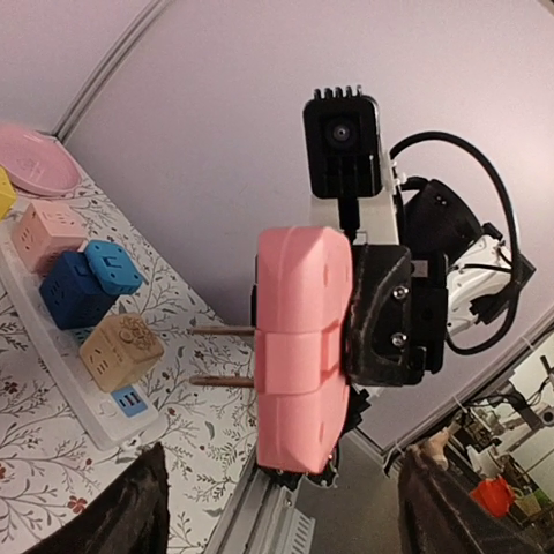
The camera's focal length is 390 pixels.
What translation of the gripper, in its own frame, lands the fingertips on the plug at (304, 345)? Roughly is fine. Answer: 0 cm right, 3 cm up, 1 cm forward
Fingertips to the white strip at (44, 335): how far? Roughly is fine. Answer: 34 cm
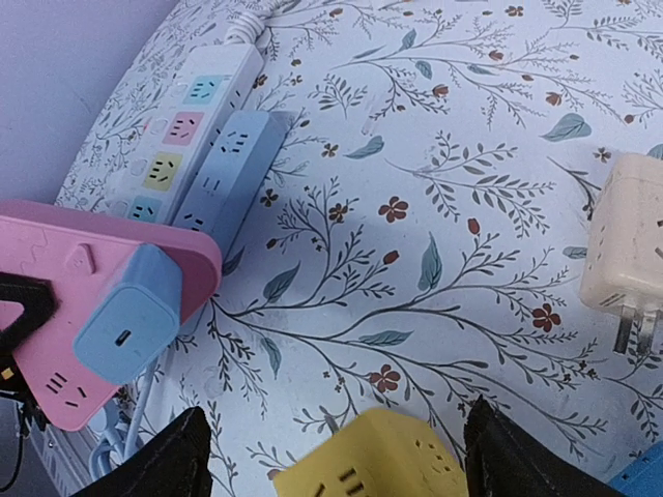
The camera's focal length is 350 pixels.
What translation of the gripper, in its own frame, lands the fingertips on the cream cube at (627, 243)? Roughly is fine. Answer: 11 cm right, 5 cm up, 3 cm forward
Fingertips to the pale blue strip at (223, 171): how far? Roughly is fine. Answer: 20 cm
